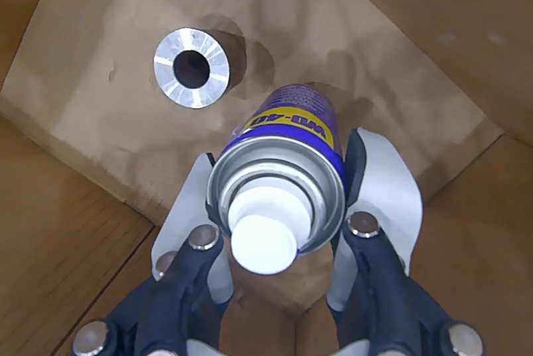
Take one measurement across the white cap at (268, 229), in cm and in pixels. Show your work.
True size ≈ 2.5 cm
Edges: (263, 274), (275, 177)
Apparent size = √((275 - 263)² + (274 - 177)²) = 98 px
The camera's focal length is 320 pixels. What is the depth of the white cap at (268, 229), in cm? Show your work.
Depth = focal length × true size / apparent size = 320 × 2.5 / 98 = 8.2 cm
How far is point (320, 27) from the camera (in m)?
0.196
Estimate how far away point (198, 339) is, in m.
0.073
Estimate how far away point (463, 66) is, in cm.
15.9
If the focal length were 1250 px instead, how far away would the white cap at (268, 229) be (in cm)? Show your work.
Depth = focal length × true size / apparent size = 1250 × 2.5 / 98 = 31.9 cm
